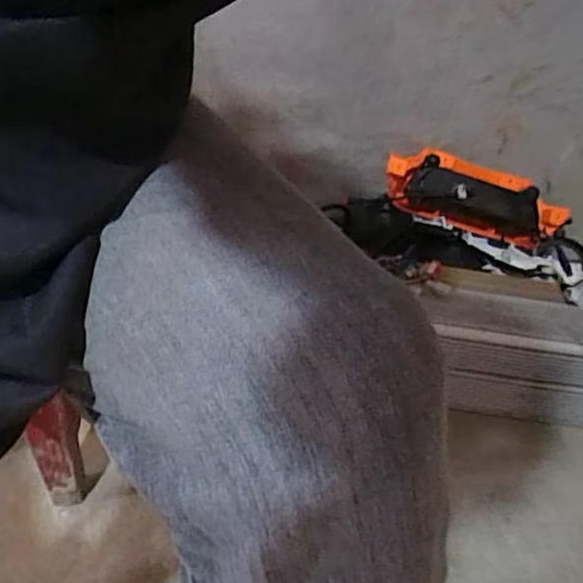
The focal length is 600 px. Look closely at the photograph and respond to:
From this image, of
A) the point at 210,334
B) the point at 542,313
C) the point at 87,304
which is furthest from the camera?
the point at 542,313

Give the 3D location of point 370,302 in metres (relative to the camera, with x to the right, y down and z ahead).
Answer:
(0.024, 0.003, 0.183)

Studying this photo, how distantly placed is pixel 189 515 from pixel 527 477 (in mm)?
601

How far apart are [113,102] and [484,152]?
0.80 m

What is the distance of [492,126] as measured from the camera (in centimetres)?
87.9

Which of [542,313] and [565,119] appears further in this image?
[565,119]

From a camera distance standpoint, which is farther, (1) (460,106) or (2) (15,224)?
(1) (460,106)

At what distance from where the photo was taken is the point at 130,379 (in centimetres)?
19.1

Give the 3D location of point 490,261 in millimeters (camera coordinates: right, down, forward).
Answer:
(281, -43, 851)

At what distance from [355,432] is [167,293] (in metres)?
0.07

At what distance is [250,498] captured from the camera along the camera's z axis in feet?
0.60

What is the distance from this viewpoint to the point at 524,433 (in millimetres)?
774

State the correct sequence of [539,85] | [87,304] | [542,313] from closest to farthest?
[87,304], [542,313], [539,85]

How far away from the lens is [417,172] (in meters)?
0.86

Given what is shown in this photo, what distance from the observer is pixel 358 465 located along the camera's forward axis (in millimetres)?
177

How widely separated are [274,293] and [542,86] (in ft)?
2.62

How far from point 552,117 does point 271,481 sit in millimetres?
832

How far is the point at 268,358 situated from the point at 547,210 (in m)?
0.87

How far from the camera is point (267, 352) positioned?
0.17m

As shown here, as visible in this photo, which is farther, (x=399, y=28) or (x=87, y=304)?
(x=399, y=28)

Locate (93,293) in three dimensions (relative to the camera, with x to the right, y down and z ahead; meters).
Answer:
(-0.065, 0.001, 0.198)

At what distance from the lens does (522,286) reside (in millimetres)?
777

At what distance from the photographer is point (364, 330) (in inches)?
7.03
